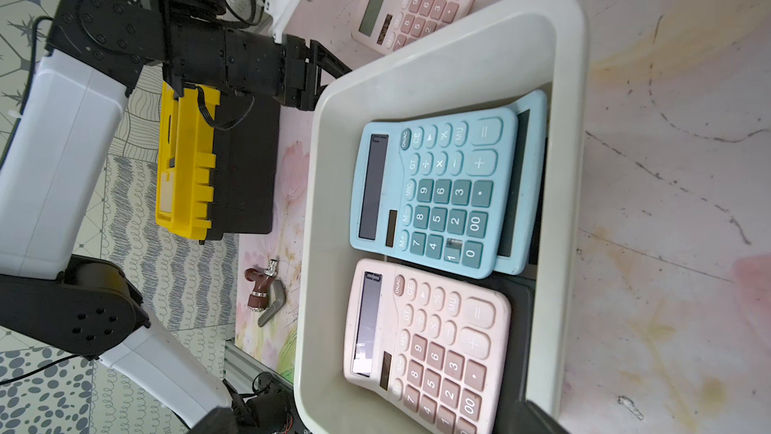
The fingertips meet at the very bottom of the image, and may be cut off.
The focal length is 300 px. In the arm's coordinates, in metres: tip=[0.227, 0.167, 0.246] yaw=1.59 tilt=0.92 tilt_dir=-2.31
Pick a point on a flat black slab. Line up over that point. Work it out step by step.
Flat black slab: at (519, 359)
Where the gripper would land: (527, 351)
Error right in the image ≈ -0.006 m
Error up in the image ≈ -0.006 m
Image right, in the arm's axes = (cos(yaw), sin(yaw)) = (cos(1.59), sin(1.59)) = (-0.019, 1.000)
Image up, in the arm's axes = (-sin(yaw), cos(yaw)) = (-1.000, -0.019)
Move = error right * image right + error up * image up = -0.006 * (-0.019, 1.000) + (-0.006) * (-1.000, -0.019) = (0.006, -0.006) m
New position = tip + move = (0.227, 0.167) + (0.006, -0.006) = (0.233, 0.161) m
Length of the move = sqrt(0.006^2 + (-0.006)^2) = 0.008 m
Lined up before moving (within 0.02 m)? 0.008 < 0.02, so yes
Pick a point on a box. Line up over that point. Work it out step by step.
Box: at (325, 300)
Where the gripper would land: (527, 351)
Error right in the image ≈ -0.172 m
Error up in the image ≈ 0.027 m
Image right, in the arm's axes = (cos(yaw), sin(yaw)) = (cos(1.59), sin(1.59)) = (-0.019, 1.000)
Image up, in the arm's axes = (-sin(yaw), cos(yaw)) = (-1.000, -0.019)
Move = error right * image right + error up * image up = -0.172 * (-0.019, 1.000) + 0.027 * (-1.000, -0.019) = (-0.024, -0.173) m
New position = tip + move = (0.227, 0.167) + (-0.024, -0.173) = (0.203, -0.006) m
Length of the move = sqrt((-0.024)^2 + (-0.173)^2) = 0.175 m
Lined up before moving (within 0.02 m)? 0.175 >= 0.02, so no
